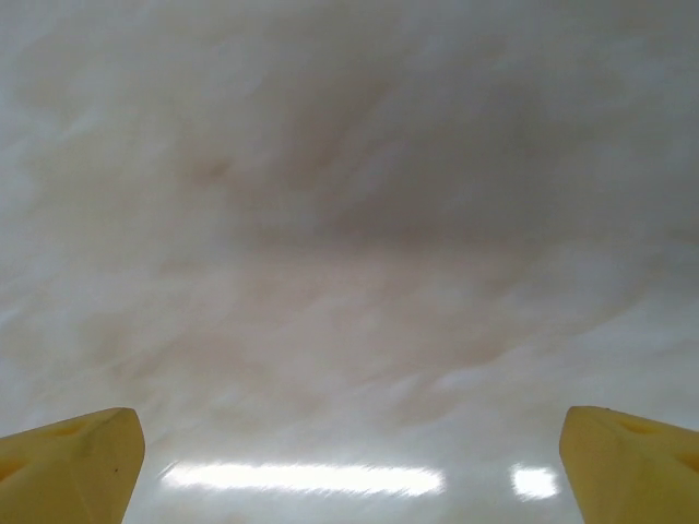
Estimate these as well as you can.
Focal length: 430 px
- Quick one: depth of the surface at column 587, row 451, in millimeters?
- Relative to the camera, the surface at column 587, row 451 sits at a depth of 84 mm.
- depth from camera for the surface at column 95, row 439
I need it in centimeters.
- From the viewpoint of this photo, the surface at column 95, row 439 is 7.8 cm away.
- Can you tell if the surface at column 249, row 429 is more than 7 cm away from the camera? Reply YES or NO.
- YES
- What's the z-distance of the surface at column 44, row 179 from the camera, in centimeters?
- The camera sees the surface at column 44, row 179 at a depth of 17.5 cm.
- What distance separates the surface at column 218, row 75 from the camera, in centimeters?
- The surface at column 218, row 75 lies at roughly 16.0 cm from the camera.
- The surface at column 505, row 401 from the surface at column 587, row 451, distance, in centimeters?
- The estimated distance from the surface at column 587, row 451 to the surface at column 505, row 401 is 6.7 cm.
